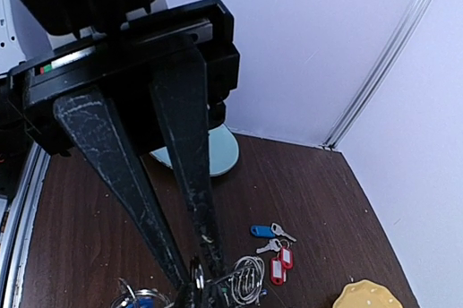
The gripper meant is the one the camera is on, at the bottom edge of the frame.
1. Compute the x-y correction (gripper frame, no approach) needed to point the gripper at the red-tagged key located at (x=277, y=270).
12.4 cm right, 28.0 cm down
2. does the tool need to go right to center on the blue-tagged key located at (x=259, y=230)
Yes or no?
yes
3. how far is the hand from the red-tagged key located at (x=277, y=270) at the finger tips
around 39.4 cm
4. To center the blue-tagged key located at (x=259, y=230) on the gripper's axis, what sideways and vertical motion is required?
10.3 cm right, 25.2 cm down
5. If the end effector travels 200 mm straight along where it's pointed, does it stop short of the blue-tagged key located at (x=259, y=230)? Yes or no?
yes
